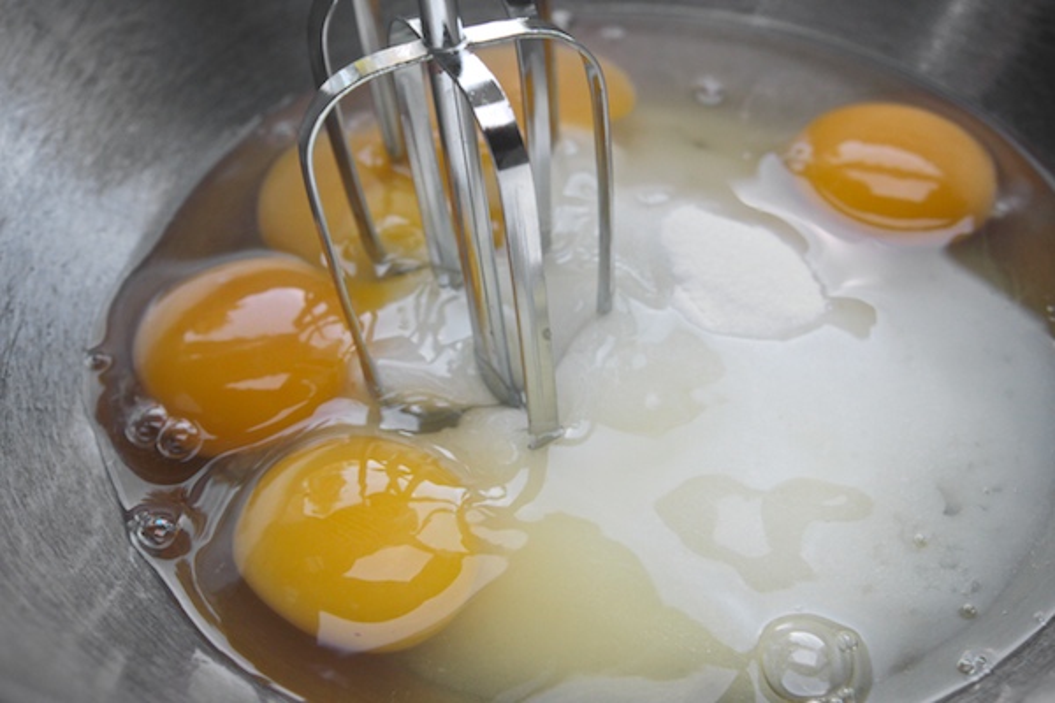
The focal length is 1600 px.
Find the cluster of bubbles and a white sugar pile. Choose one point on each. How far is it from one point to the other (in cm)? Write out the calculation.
Cluster of bubbles: at (164, 433), depth ≈ 27.4 cm
White sugar pile: at (739, 276), depth ≈ 28.9 cm
Difference in the image plane ≈ 10.4 cm
Depth difference = 28.9 − 27.4 = 1.5 cm
Total distance = √(difference in the image plane² + depth difference²) = √(10.4² + 1.5²) = 10.5 cm
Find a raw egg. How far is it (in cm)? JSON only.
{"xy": [359, 542], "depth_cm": 24.9}
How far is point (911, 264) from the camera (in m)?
0.29
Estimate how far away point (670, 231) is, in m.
0.30
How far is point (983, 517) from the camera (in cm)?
26.4
